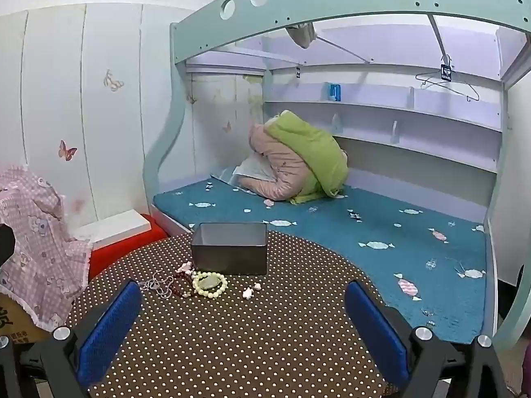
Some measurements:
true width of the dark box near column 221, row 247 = 14 centimetres
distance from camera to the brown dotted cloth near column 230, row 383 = 26 centimetres
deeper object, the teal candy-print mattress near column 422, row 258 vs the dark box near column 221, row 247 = the teal candy-print mattress
